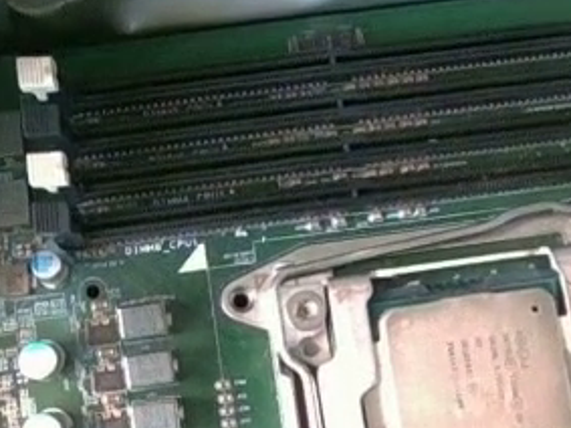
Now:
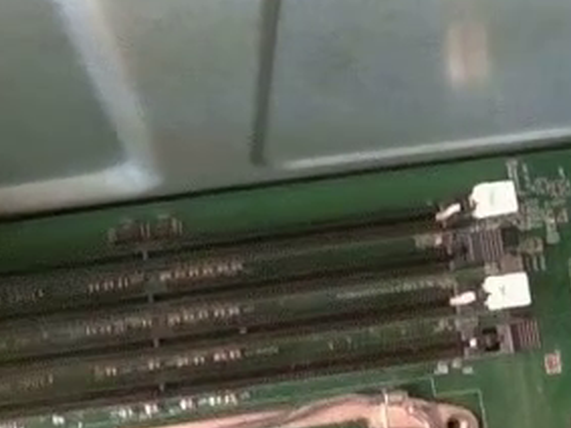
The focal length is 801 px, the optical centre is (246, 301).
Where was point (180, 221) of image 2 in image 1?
[363, 31]
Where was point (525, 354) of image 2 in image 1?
out of view
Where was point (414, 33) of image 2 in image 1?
out of view
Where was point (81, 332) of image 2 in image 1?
[265, 141]
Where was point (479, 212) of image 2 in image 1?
out of view
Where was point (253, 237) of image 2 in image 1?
[440, 47]
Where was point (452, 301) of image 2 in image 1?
out of view
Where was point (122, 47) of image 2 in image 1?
out of view
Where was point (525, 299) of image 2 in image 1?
out of view
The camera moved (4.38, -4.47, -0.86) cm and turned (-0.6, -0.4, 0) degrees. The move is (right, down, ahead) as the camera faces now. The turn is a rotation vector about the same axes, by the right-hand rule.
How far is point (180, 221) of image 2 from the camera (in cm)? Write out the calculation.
In image 1: (363, 31)
Lens distortion: small
With the camera's turn undone = (363, 31) rotated by (0.6, 0.4, 0) degrees = (369, 21)
Disparity in y = 21 - 221 = -200 px
Pixels from centre = 21 - 301 = -280 px
Depth = (focal length * move down - pixels from centre * move ahead) / disparity = (801 * (-4.47) - (-280) * (-0.86)) / (-200) = (-3580.47 - 240.8) / (-200) = -3821.27 / (-200) = 19.1 cm
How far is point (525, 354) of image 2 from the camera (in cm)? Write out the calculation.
In image 1: out of view, so can't triangulate
Depth by eye ~ 19.1 cm
